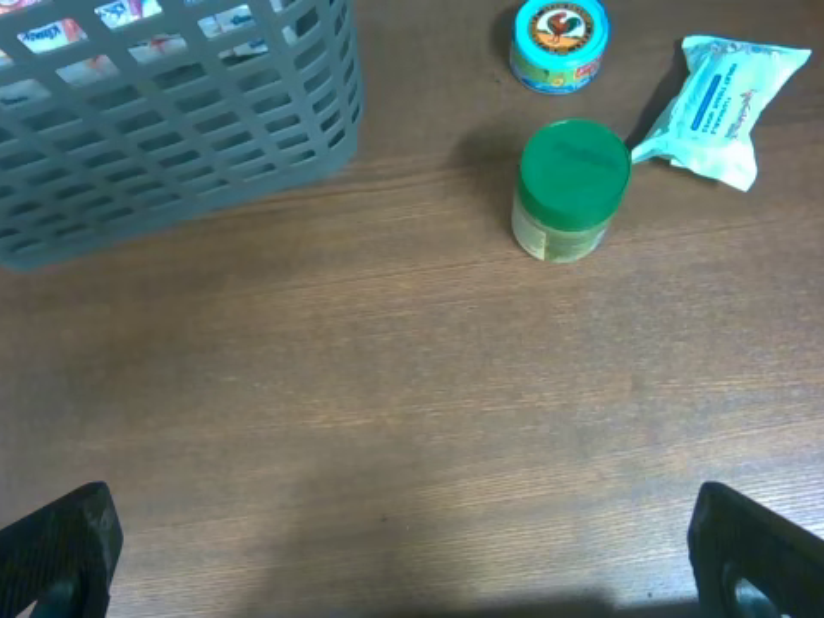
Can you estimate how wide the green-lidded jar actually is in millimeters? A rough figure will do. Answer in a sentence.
The breadth of the green-lidded jar is about 61 millimeters.

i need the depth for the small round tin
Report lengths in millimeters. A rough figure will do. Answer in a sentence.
The camera sees the small round tin at a depth of 428 millimeters.

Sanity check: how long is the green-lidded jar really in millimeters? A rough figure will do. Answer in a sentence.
The maximum extent of the green-lidded jar is roughly 97 millimeters.

